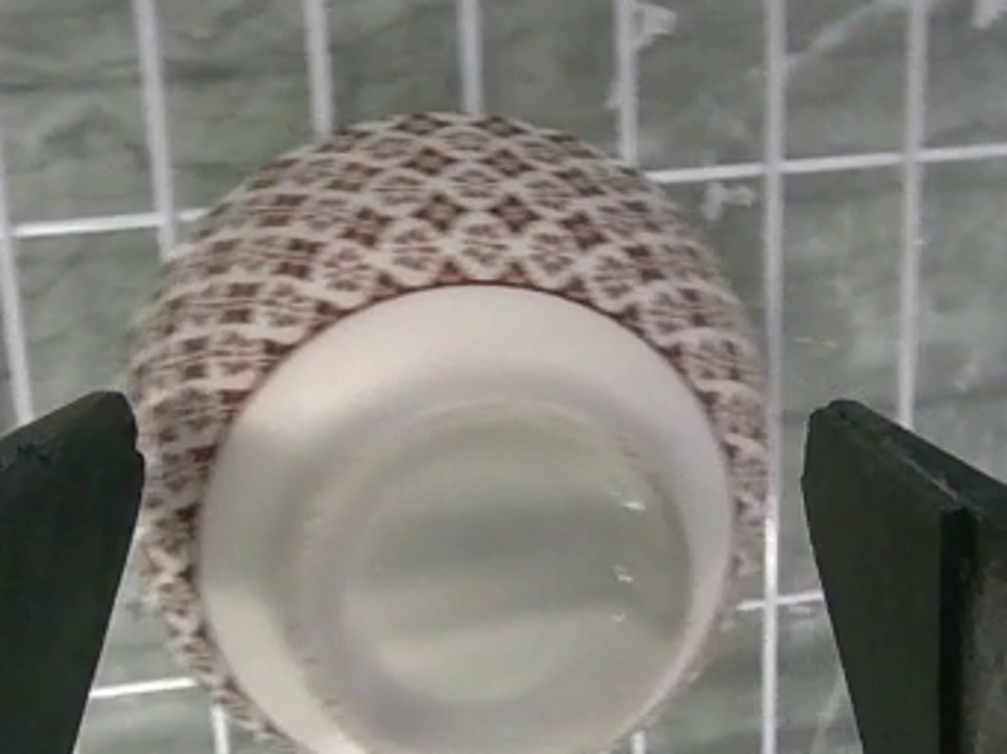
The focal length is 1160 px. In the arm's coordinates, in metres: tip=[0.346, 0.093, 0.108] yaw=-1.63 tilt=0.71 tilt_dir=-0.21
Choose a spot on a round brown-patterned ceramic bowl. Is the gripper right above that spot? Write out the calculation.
Round brown-patterned ceramic bowl: pixel (443, 381)
Where the gripper would land: (489, 414)
Gap right in the picture: about -0.006 m
Gap up in the picture: about 0.007 m
Picture right, in the arm's axes = (cos(yaw), sin(yaw)) = (cos(-1.63), sin(-1.63)) = (-0.059, -0.998)
Picture up, in the arm's axes = (-sin(yaw), cos(yaw)) = (0.998, -0.059)
Move = gap right * picture right + gap up * picture up = -0.006 * (-0.059, -0.998) + 0.007 * (0.998, -0.059) = (0.007, 0.006) m
Goal = tip + move = (0.346, 0.093) + (0.007, 0.006) = (0.353, 0.099) m
Distance to move = sqrt(0.007^2 + 0.006^2) = 0.009 m
Lined up (within 0.02 m)? 0.009 < 0.02, so yes
